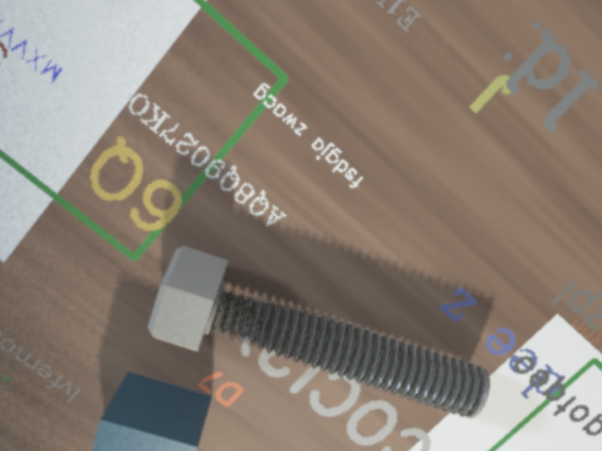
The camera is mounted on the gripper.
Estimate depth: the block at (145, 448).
0.168 metres
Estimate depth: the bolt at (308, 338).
0.170 metres
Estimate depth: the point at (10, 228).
0.180 metres
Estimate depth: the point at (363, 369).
0.171 metres
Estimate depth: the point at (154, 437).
0.167 metres
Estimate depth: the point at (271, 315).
0.170 metres
